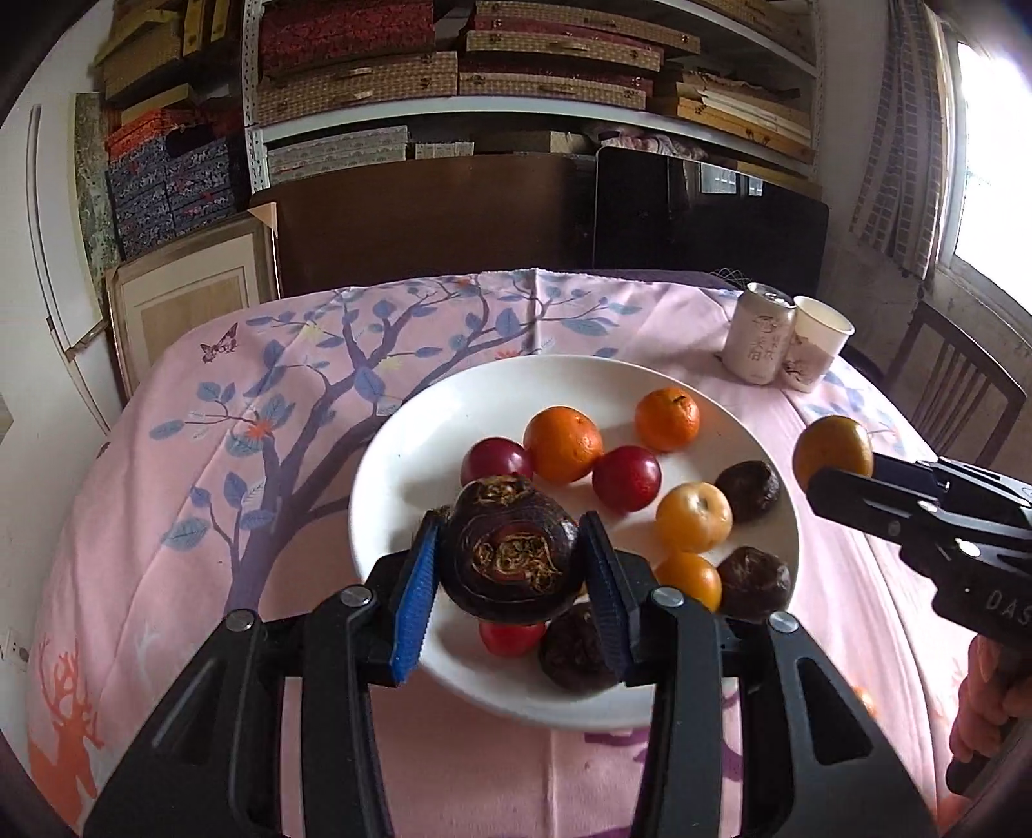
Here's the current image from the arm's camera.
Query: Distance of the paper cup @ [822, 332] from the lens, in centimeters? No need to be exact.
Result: 29
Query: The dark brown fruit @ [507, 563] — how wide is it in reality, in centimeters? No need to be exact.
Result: 4
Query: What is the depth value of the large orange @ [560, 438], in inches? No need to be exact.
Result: 9
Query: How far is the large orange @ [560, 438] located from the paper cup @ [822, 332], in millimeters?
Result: 294
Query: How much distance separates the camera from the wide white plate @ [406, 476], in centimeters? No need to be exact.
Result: 23
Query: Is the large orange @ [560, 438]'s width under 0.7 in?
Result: no
